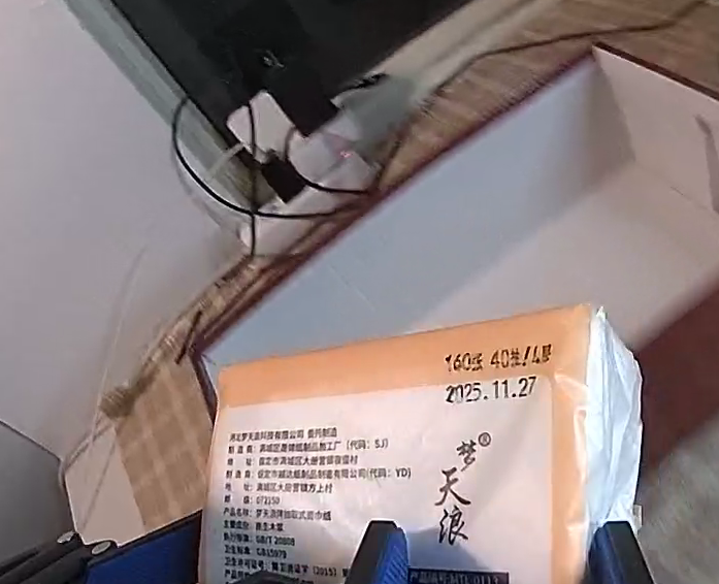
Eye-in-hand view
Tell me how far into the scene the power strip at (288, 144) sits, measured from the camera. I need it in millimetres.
539 millimetres
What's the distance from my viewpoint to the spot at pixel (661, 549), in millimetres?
247 millimetres
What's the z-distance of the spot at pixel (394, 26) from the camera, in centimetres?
62.3 centimetres
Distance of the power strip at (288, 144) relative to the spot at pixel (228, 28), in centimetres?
13.5 centimetres
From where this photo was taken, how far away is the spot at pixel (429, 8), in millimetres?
628 millimetres
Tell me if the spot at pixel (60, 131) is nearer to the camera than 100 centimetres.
yep
